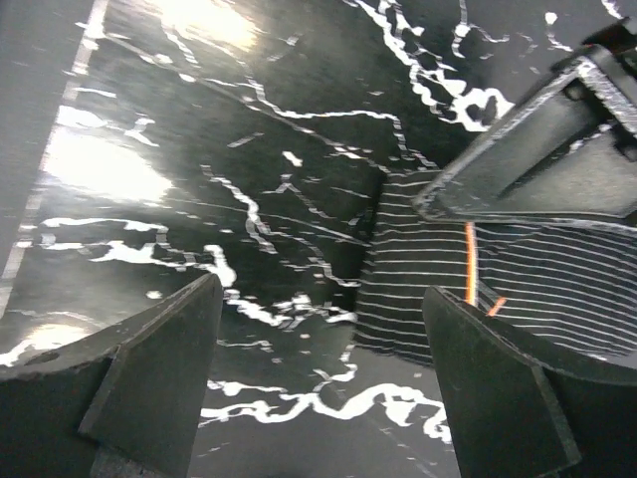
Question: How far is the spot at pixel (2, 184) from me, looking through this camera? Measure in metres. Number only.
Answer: 0.148

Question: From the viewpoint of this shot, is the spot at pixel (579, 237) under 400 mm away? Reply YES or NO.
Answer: YES.

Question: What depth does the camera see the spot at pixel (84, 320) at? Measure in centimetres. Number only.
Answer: 16.4

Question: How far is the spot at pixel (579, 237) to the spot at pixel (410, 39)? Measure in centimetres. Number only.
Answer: 14.5

